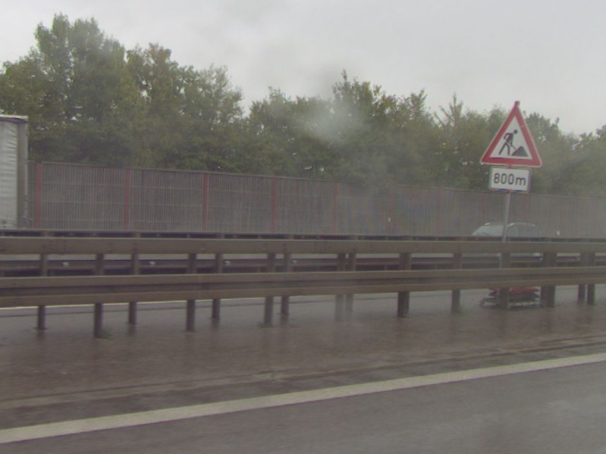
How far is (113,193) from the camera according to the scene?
98.9 ft

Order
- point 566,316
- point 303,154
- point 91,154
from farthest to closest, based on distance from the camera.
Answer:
1. point 303,154
2. point 91,154
3. point 566,316

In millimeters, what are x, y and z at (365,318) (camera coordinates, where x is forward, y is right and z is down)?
(11242, 866, 1274)

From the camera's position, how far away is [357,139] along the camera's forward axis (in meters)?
40.0

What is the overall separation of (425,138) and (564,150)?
2.25m

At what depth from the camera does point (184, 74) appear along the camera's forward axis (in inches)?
1581

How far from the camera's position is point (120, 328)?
9.00 metres

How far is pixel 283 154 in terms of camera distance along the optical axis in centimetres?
4017

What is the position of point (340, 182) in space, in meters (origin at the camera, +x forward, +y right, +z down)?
(39.07, 1.80, -2.19)

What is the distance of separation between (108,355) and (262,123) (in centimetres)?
2940

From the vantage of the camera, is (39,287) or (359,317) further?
(359,317)

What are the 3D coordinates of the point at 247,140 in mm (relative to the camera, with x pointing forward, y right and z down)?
(36547, -2720, -4059)

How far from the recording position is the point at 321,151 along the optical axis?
3974 cm

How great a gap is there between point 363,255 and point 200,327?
4.66m

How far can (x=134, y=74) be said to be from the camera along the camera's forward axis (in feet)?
117

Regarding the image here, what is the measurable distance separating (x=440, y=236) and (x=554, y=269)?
1.92 metres

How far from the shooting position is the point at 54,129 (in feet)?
64.6

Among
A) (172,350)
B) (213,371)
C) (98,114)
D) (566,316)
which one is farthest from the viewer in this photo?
(98,114)

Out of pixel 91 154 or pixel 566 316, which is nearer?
pixel 566 316

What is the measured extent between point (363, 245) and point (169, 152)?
24396mm

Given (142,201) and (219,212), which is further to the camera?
(219,212)

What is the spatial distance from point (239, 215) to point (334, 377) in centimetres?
2764

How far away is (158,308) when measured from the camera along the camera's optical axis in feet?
34.4
